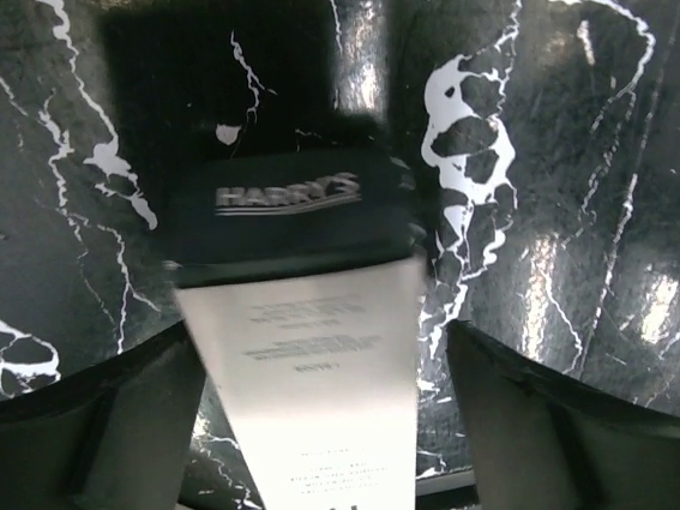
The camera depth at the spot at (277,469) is 14.7 centimeters.
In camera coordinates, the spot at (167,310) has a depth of 15.0 centimeters.
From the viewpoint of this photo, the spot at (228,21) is 10.3 centimeters away.
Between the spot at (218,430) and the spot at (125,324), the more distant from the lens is the spot at (218,430).
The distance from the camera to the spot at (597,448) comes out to 6.5 centimeters.
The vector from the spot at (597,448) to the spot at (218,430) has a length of 16.0 centimeters.
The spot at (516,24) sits 11.1 centimeters from the camera.
